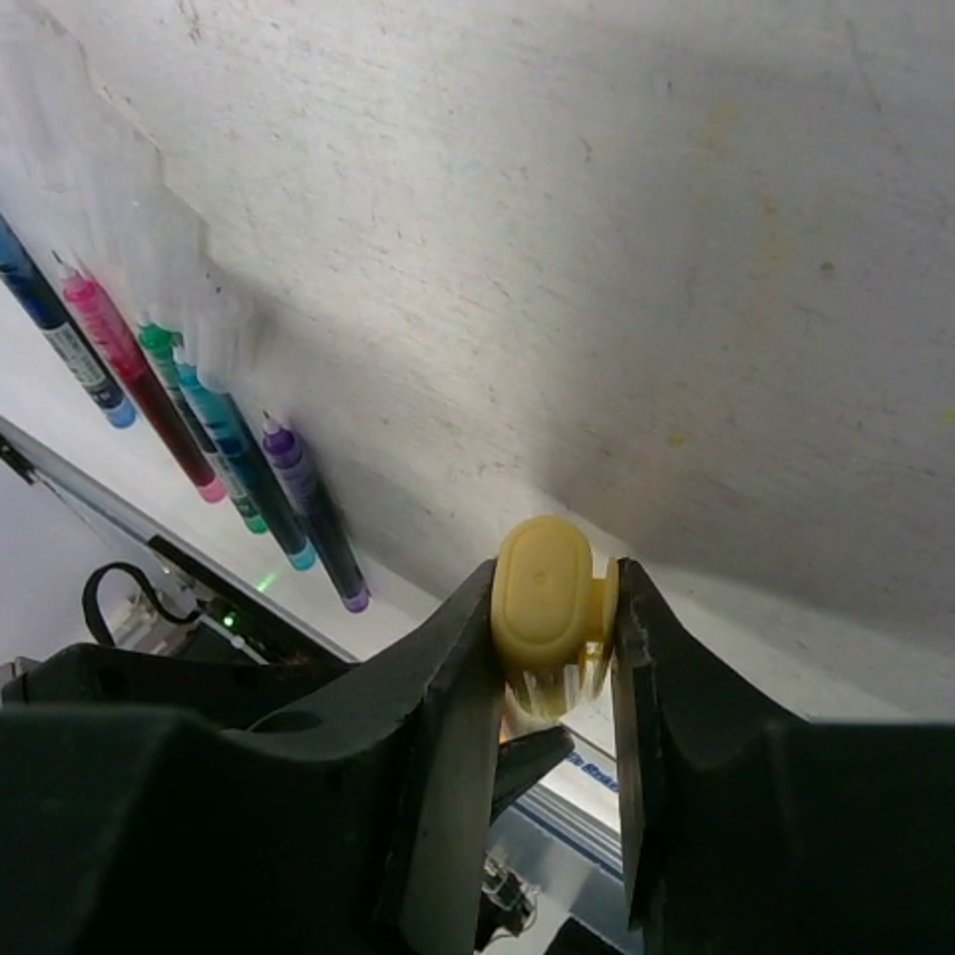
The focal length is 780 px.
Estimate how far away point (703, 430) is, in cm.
11.4
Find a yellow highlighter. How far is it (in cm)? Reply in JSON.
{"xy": [552, 611], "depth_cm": 11.1}
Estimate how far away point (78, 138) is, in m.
0.157
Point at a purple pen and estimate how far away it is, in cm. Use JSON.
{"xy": [283, 446], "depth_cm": 21.3}
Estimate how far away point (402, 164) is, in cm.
10.8
